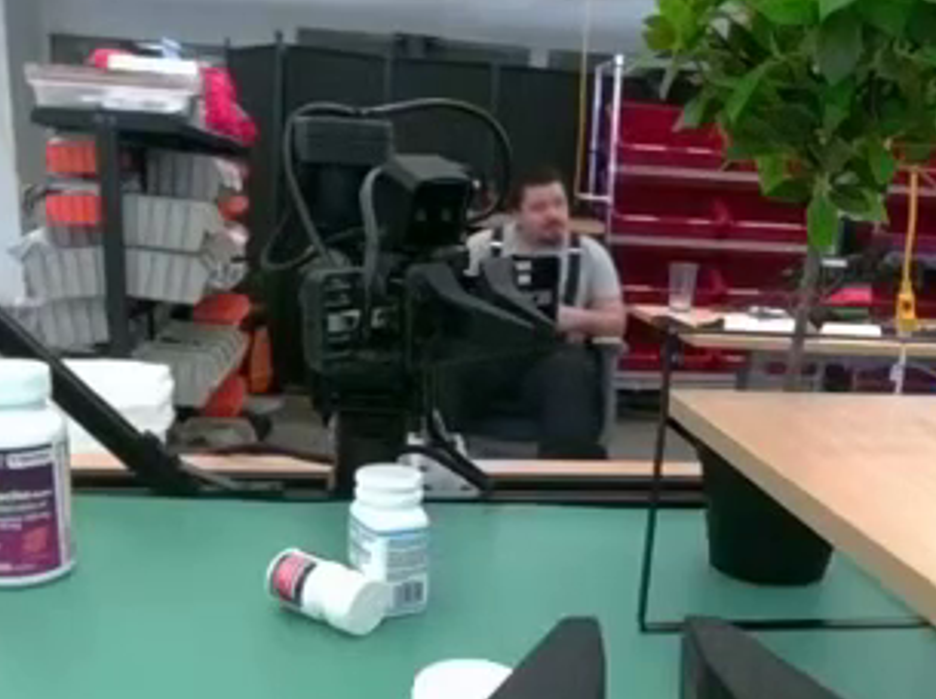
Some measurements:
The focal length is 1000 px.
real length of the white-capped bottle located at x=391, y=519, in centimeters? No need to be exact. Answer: About 9 centimetres
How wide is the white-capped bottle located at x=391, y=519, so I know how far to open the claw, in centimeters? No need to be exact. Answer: About 4 centimetres
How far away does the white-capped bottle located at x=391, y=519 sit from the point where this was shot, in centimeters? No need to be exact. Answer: About 57 centimetres
